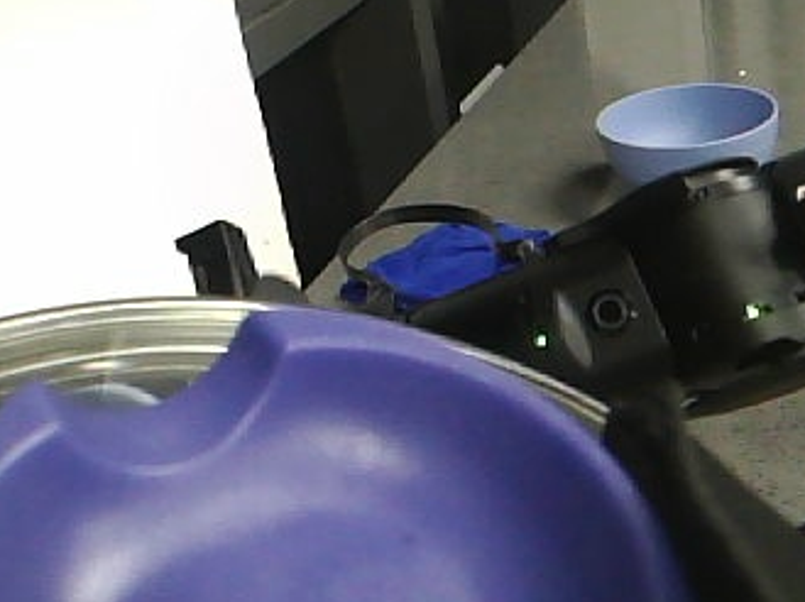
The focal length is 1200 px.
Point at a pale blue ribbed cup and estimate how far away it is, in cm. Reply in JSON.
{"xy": [664, 130], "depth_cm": 106.9}
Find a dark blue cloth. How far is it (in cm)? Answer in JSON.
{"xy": [451, 258], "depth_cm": 94.6}
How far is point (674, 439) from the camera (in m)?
0.099
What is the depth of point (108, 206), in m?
0.786
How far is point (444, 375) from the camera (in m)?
0.103
